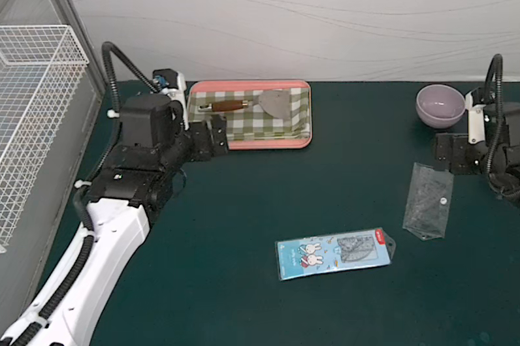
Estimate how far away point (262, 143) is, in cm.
111.2
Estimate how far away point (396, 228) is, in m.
0.98
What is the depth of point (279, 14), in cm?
111.3
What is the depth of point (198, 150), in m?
0.73
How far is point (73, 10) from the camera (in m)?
1.07
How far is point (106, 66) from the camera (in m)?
0.59
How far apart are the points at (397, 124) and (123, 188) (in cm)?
76.8
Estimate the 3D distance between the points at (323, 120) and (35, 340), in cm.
80.7
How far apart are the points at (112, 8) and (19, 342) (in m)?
0.82
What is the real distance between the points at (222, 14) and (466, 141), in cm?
61.9
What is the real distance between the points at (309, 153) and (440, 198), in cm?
30.9
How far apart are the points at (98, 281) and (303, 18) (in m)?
0.80
